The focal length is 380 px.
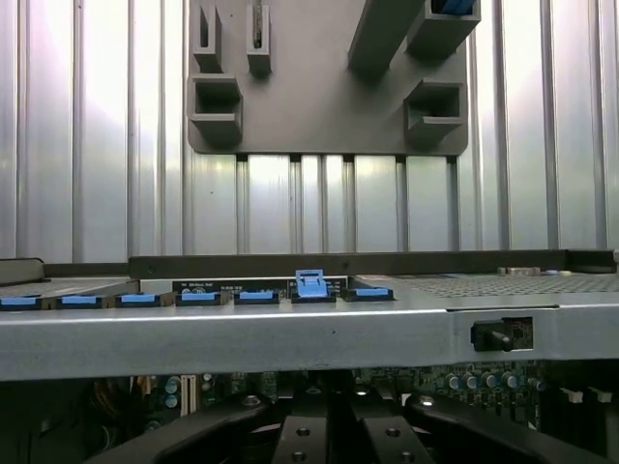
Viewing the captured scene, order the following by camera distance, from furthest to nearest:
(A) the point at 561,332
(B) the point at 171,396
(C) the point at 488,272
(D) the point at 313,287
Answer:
(C) the point at 488,272
(B) the point at 171,396
(D) the point at 313,287
(A) the point at 561,332

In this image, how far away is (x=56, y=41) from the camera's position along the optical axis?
0.915 feet

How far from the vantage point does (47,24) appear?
10.99 inches

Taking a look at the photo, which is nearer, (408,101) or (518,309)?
(518,309)

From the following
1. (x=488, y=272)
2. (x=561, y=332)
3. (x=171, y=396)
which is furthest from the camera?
(x=488, y=272)

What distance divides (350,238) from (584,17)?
0.858 ft

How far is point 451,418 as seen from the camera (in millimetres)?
92

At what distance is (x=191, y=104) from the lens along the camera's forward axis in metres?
0.241

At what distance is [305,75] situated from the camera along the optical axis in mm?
283

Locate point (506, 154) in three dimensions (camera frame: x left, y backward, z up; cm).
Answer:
(-15.3, -29.3, 6.4)

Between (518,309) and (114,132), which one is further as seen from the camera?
(114,132)

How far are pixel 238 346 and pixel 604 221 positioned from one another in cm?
31.5

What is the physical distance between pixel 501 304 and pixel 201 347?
0.095 meters

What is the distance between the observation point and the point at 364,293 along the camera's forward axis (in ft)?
0.447

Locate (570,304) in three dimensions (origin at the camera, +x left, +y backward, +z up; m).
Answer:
(-0.083, -0.120, -0.021)

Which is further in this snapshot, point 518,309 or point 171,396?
point 171,396

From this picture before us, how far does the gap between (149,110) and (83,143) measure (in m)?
0.053

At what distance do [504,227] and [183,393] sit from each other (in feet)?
0.850

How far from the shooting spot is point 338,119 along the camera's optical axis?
28.3 centimetres

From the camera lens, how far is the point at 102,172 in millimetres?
275

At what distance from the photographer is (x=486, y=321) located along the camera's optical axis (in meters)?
0.115

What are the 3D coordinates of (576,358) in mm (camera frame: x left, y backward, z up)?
(-83, -116, -37)

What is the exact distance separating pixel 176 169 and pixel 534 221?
0.898ft
